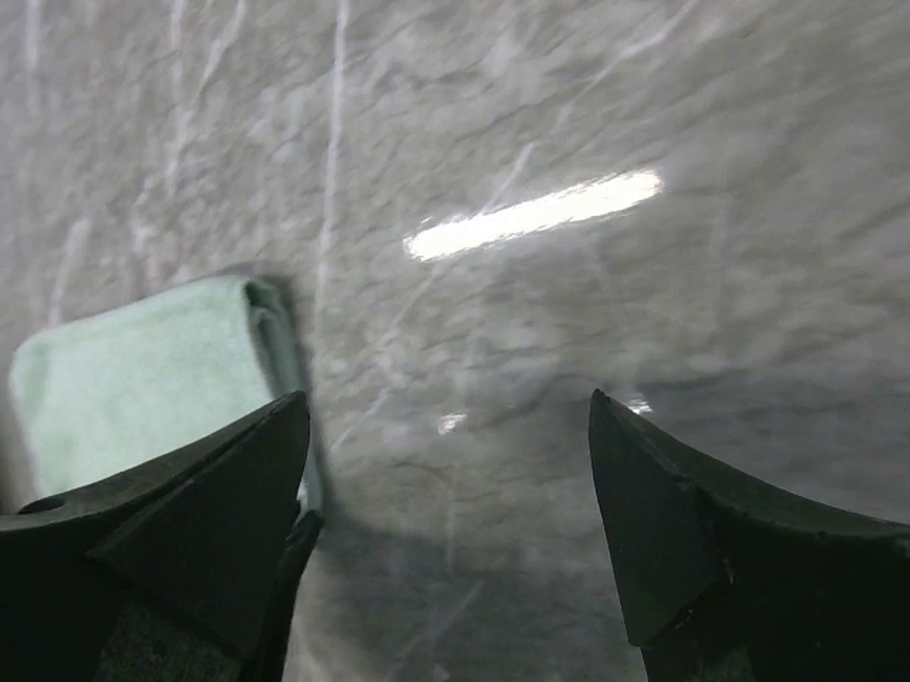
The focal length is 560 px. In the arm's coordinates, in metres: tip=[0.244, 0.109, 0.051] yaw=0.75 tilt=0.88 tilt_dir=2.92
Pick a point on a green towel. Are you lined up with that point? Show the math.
Green towel: pixel (118, 387)
Where the gripper would land if lowered vertically: (523, 374)
Error right in the picture ≈ -0.236 m
Error up in the picture ≈ -0.035 m
Picture right, in the arm's axes = (cos(yaw), sin(yaw)) = (cos(0.75), sin(0.75)) = (0.732, 0.682)
Picture up, in the arm's axes = (-sin(yaw), cos(yaw)) = (-0.682, 0.732)
Move = error right · picture right + error up · picture up = -0.236 · (0.732, 0.682) + (-0.035) · (-0.682, 0.732) = (-0.149, -0.187) m
Target = tip + move = (0.244, 0.109) + (-0.149, -0.187) = (0.095, -0.078) m
Length of the move = √((-0.149)² + (-0.187)²) = 0.239 m
Lined up (within 0.02 m)? 0.239 ≥ 0.02, so no
